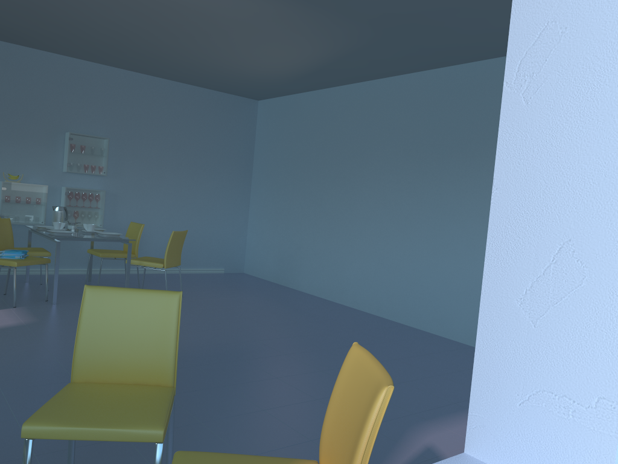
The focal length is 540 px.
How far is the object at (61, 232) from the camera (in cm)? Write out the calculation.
Opposite edges: (46, 232), (73, 232)
Actual size: about 25.0 cm
Size in the image = 73 - 46 = 27 px
Depth = focal length * actual size / size in the image = 540 * 25.0 / 27 = 500.0 cm
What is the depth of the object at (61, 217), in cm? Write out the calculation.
Opposite edges: (60, 206), (60, 229)
Actual size: about 24.3 cm
Size in the image = 229 - 206 = 23 px
Depth = focal length * actual size / size in the image = 540 * 24.3 / 23 = 570.5 cm
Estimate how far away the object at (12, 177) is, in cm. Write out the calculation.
Opposite edges: (3, 175), (22, 177)
Actual size: about 21.4 cm
Size in the image = sqrt((22 - 3)^2 + (177 - 175)^2) = 19 px
Depth = focal length * actual size / size in the image = 540 * 21.4 / 19 = 608.2 cm
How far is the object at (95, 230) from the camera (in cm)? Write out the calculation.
Opposite edges: (83, 229), (104, 230)
Actual size: about 22.0 cm
Size in the image = sqrt((104 - 83)^2 + (230 - 229)^2) = 21 px
Depth = focal length * actual size / size in the image = 540 * 22.0 / 21 = 565.7 cm
